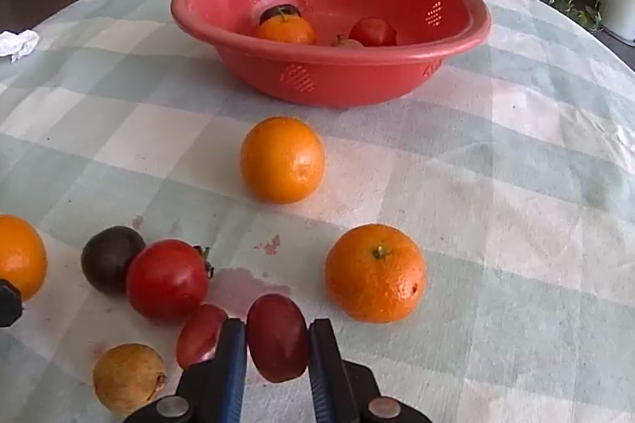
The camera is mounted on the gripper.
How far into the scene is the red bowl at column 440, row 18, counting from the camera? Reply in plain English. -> The camera sees the red bowl at column 440, row 18 at a depth of 23.7 cm.
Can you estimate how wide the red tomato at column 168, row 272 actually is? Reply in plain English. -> From the image, the width of the red tomato at column 168, row 272 is estimated at 3.1 cm.
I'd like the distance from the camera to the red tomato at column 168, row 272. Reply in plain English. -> The camera is separated from the red tomato at column 168, row 272 by 14.3 cm.
